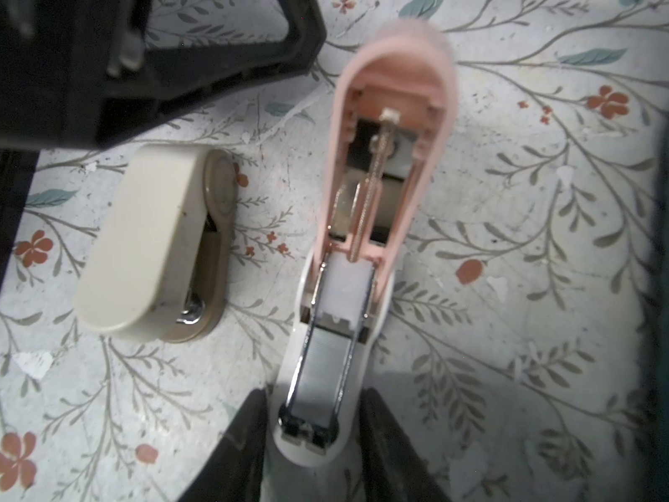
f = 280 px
<question>Depth estimate for pixel <493, 482>, please.</question>
<answer>The depth is 4 inches.</answer>
<question>Please report how much more distance separates the camera from pixel <257, 158> than from pixel <187, 473>.</question>
<answer>Just about 1 inch.</answer>
<question>So how far away from us is pixel <249, 250> in this picture?</question>
<answer>4 inches or so.</answer>
<question>Estimate how far pixel <249, 250> lies from pixel <493, 482> in the physical scene.</question>
<answer>Somewhere around 4 inches.</answer>
<question>Find the real distance, not the image one, between pixel <438, 476> and pixel <187, 473>.</question>
<answer>About 3 inches.</answer>
<question>pixel <220, 324> further than 8.8 inches from cam
Return a boolean.</question>
<answer>false</answer>
<question>What's the camera's distance to pixel <596, 381>?</question>
<answer>It's 4 inches away.</answer>
